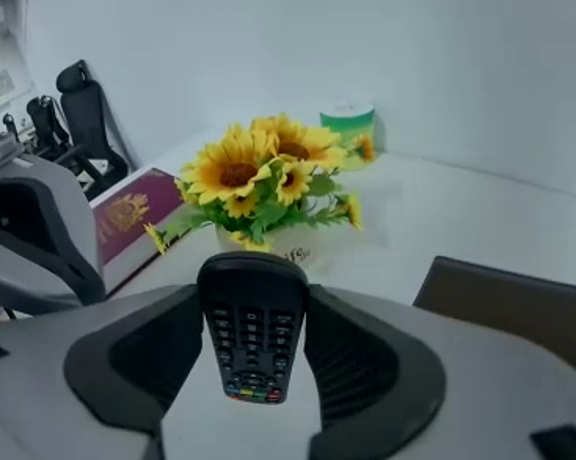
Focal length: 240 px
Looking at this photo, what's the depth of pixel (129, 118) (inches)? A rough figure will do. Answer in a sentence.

Along the camera's viewing axis, pixel (129, 118) is 38 in out.

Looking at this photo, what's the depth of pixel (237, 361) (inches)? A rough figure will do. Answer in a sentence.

Along the camera's viewing axis, pixel (237, 361) is 5 in out.

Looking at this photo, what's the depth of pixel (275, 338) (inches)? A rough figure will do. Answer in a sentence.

Along the camera's viewing axis, pixel (275, 338) is 5 in out.

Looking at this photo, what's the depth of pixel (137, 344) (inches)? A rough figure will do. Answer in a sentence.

Along the camera's viewing axis, pixel (137, 344) is 3 in out.

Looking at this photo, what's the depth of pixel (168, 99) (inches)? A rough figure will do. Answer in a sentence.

Along the camera's viewing axis, pixel (168, 99) is 26 in out.

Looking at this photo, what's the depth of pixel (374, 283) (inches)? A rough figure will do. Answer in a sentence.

Along the camera's viewing axis, pixel (374, 283) is 11 in out.

